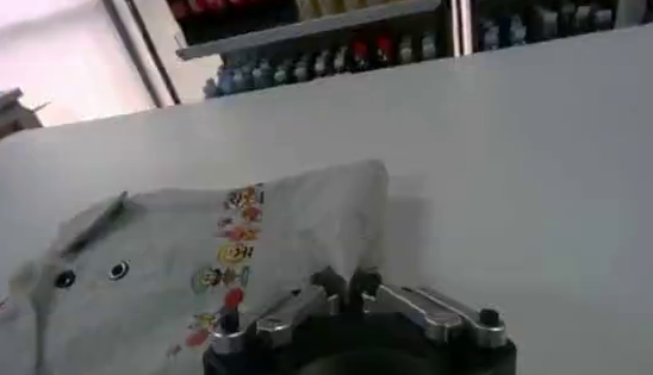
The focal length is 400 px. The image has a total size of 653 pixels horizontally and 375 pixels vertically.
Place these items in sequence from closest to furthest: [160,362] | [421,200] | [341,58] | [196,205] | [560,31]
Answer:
1. [160,362]
2. [421,200]
3. [196,205]
4. [560,31]
5. [341,58]

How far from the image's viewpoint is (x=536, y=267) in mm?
219

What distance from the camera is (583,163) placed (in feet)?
0.917

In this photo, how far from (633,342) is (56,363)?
0.317m

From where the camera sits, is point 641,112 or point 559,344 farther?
point 641,112

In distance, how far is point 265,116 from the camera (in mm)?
506

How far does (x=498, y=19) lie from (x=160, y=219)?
1291 millimetres

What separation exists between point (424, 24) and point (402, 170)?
1.178 m

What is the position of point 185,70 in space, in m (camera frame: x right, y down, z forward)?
(-0.740, -0.611, 2.099)

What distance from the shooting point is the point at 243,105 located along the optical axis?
55.7cm

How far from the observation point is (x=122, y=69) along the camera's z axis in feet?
7.225

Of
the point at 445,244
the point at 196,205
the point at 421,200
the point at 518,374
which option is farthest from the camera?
the point at 196,205

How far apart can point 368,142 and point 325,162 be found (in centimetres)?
4.8

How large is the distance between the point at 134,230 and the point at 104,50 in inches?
87.93

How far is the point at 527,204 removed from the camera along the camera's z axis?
260 mm

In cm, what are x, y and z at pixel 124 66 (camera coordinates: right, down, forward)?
(-110.5, -66.3, 219.0)

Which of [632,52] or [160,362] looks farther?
[632,52]

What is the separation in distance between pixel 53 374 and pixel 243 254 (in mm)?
132

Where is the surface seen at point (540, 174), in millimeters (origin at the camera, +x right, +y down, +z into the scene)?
(156, -9, 282)

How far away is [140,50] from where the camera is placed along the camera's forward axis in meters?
2.091

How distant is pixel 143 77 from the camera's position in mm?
2153

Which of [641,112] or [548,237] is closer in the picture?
[548,237]

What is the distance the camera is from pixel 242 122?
0.507 m
